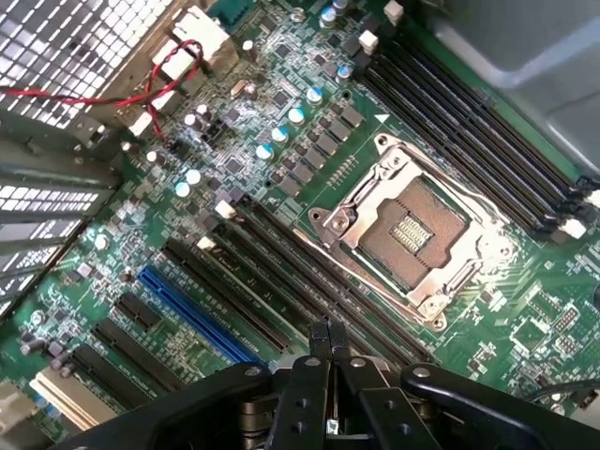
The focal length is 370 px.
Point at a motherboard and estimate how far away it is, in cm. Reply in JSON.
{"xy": [282, 141], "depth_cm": 20.0}
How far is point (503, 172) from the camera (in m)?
0.203
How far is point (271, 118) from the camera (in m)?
0.207
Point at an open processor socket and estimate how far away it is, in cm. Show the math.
Pixel: (412, 230)
Edge pixels: (374, 280), (453, 179)
Apparent size = √((453 - 374)² + (280 - 179)²) = 128 px
Actual size ≈ 7.2 cm
Depth = focal length · actual size / apparent size = 370 · 7.2 / 128 = 20.8 cm
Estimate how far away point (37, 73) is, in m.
0.135
